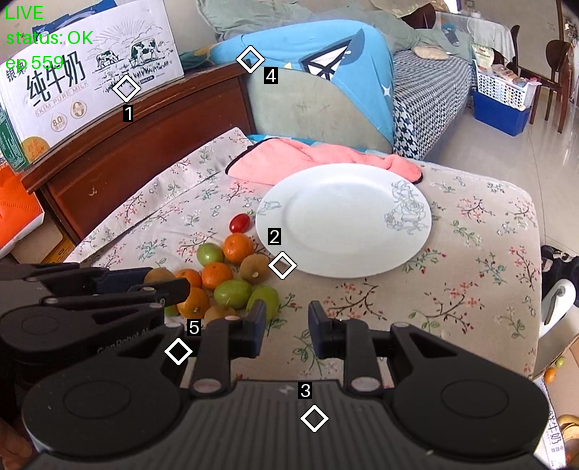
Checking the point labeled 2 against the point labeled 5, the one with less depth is the point labeled 5.
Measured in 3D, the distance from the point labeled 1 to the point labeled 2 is 42.0 cm.
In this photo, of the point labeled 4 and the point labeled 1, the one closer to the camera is the point labeled 1.
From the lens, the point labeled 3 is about 4.6 cm away.
